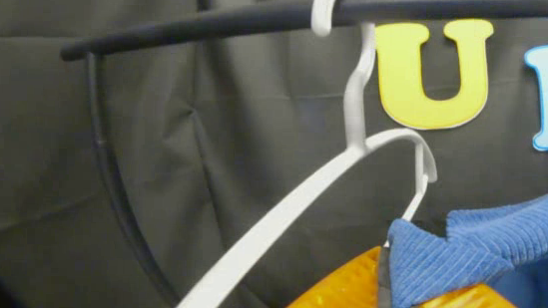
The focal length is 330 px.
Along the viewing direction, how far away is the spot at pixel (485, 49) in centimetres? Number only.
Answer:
61.6
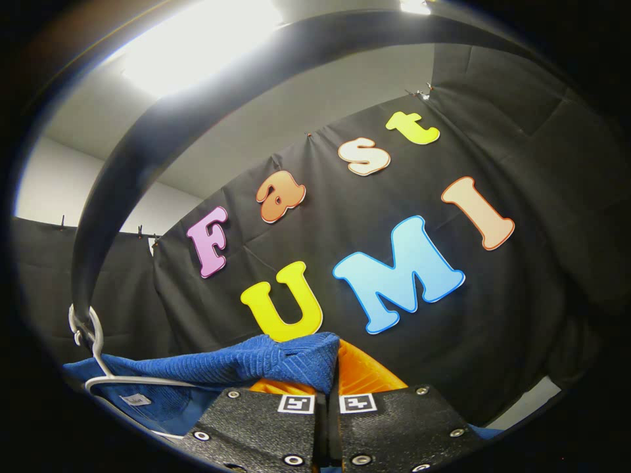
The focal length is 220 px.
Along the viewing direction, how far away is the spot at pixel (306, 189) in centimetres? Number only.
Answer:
80.6
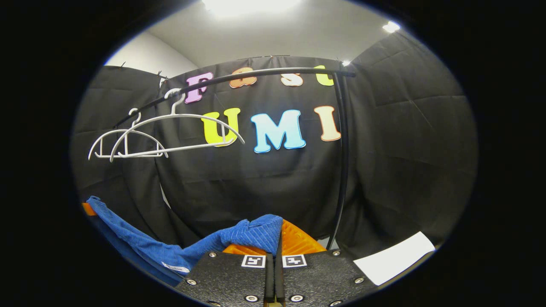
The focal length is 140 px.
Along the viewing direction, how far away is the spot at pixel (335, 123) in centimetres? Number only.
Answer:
94.1
